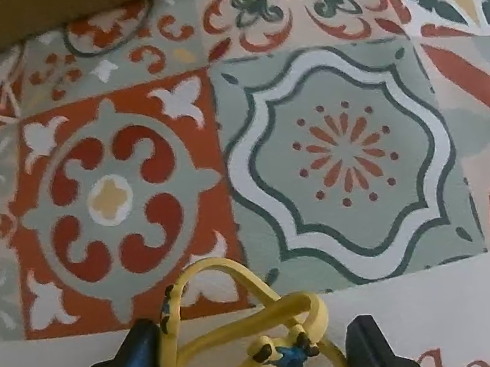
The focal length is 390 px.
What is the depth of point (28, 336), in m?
0.14
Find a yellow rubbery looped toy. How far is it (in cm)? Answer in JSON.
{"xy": [276, 363], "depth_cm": 10.2}
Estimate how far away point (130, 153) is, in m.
0.15
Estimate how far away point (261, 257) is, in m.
0.14
